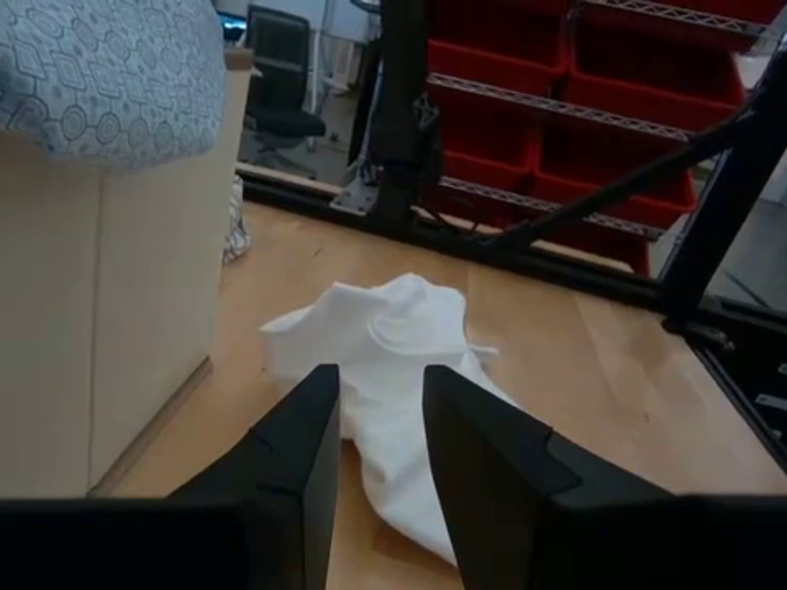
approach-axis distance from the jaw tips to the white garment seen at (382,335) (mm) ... 181
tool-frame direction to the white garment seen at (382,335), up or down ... down
